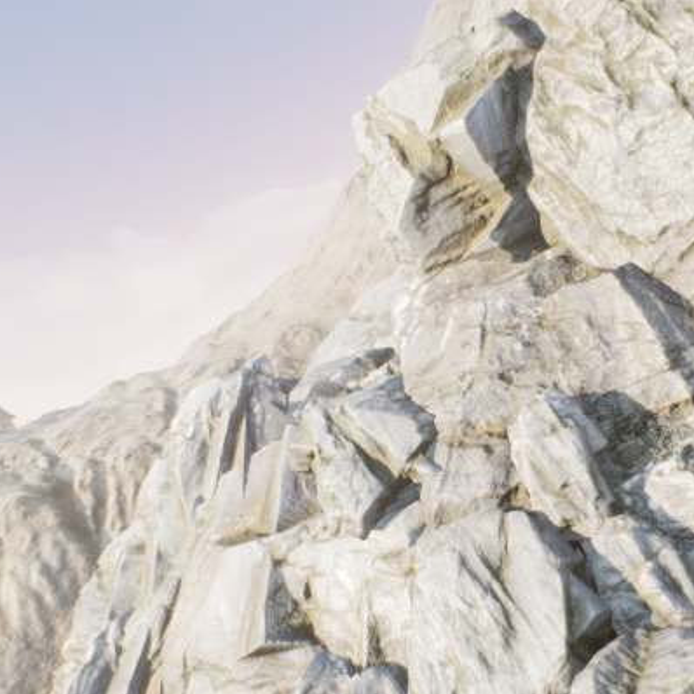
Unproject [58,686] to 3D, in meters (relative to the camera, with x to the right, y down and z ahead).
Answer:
(-11.00, 13.05, 20.87)

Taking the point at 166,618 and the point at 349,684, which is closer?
the point at 349,684

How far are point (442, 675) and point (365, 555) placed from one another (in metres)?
5.20

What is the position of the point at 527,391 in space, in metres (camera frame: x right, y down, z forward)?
(6.07, 1.54, 18.14)

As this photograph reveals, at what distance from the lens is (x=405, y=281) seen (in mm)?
26241

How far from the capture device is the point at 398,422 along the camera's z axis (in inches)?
765

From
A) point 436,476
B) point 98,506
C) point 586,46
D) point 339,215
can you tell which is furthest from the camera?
point 339,215

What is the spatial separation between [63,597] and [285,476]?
13.1 metres

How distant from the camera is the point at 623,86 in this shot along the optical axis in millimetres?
18164

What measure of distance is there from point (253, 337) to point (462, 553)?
42010 mm

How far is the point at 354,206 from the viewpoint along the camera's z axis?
6883cm

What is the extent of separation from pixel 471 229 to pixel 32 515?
28.1 m

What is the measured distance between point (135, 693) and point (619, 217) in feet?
76.9

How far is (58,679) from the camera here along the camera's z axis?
21.4 metres

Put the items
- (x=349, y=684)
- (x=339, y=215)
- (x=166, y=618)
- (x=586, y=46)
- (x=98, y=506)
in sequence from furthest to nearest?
(x=339, y=215) → (x=98, y=506) → (x=166, y=618) → (x=586, y=46) → (x=349, y=684)

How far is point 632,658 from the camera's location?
11.1 meters

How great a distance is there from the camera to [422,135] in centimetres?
2313

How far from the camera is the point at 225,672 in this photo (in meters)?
17.7

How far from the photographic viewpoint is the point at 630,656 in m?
11.2

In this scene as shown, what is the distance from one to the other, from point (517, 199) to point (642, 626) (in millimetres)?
15610

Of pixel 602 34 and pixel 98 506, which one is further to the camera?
pixel 98 506

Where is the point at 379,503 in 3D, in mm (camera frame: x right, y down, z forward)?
(1138, 5323, 18304)

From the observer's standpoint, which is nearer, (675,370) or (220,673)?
(675,370)
